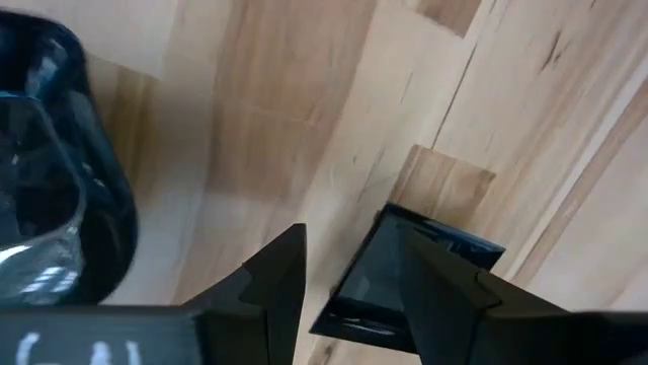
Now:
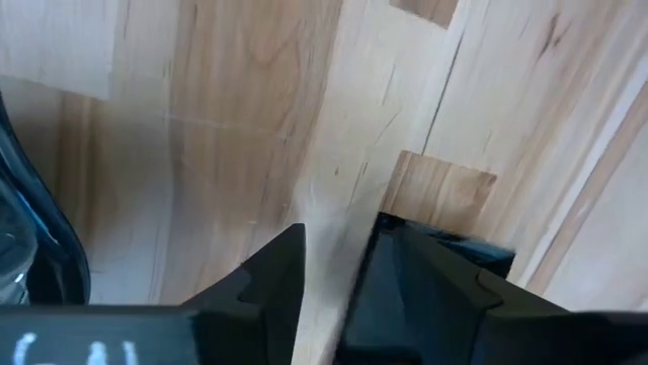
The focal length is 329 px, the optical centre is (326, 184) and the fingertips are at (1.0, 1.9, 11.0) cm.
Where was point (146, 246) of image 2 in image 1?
[178, 216]
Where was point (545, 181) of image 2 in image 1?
[538, 182]
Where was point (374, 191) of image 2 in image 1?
[386, 179]
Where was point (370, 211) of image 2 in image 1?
[380, 198]
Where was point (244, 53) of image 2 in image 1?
[284, 46]
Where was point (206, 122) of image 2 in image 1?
[244, 105]
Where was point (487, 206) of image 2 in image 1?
[484, 202]
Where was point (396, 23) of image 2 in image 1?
[419, 31]
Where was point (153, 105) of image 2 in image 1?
[199, 87]
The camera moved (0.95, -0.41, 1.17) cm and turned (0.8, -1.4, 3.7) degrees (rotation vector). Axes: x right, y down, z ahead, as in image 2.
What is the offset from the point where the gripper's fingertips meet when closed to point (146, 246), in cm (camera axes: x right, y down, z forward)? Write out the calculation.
Same point in image 1: (178, 216)
Lens distortion: small
With the camera's turn undone = (178, 216) rotated by (-0.8, 1.4, -3.7) degrees = (190, 229)
Parallax in x = 190 - 146 = 44 px
Pixels from centre = 190 - 326 = -136 px
Depth = (focal length · move right - pixels from centre · move ahead) / parallax = (329 · 0.95 - (-136) · 1.17) / 44 = (312.55 - (-159.12)) / 44 = 471.67 / 44 = 10.7 cm
Right of the camera = (x - centre x) · depth / focal length = (146 - 326) · 10.7 / 329 = -5.9 cm
Down from the camera = (y - centre y) · depth / focal length = (246 - 184) · 10.7 / 329 = 2.0 cm
Offset = (right, down, depth) - fingertips = (-5.9, 2.0, 10.7) - (1.0, 1.9, 11.0) = (-6.9, 0.1, -0.3) cm
Between the fingers? no
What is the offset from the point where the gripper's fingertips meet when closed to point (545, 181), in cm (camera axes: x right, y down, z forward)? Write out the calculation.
Same point in image 1: (538, 182)
Lens distortion: small
With the camera's turn undone = (538, 182) rotated by (-0.8, 1.4, -3.7) degrees = (549, 172)
Parallax in y = 172 - 181 = -9 px, too small to triangulate
Depth by eye ≈ 13.3 cm
Right of the camera = (x - centre x) · depth / focal length = (545 - 326) · 13.3 / 329 = 8.9 cm
Down from the camera = (y - centre y) · depth / focal length = (181 - 184) · 13.3 / 329 = -0.1 cm
Offset = (right, down, depth) - fingertips = (8.9, -0.1, 13.3) - (1.0, 1.9, 11.0) = (7.9, -2.0, 2.3) cm
Between the fingers? no
